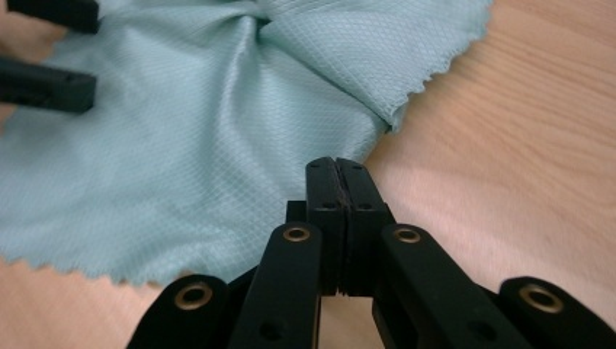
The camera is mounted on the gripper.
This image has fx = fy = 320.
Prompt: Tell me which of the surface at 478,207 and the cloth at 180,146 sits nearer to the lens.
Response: the surface at 478,207

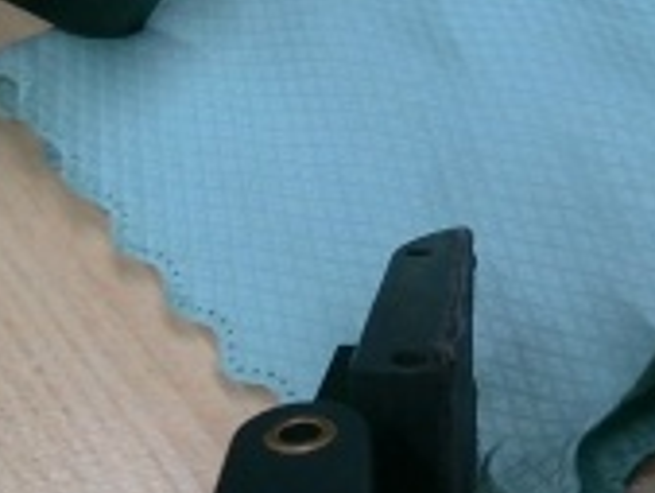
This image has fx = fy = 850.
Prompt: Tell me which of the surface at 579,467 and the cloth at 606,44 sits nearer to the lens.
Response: the surface at 579,467

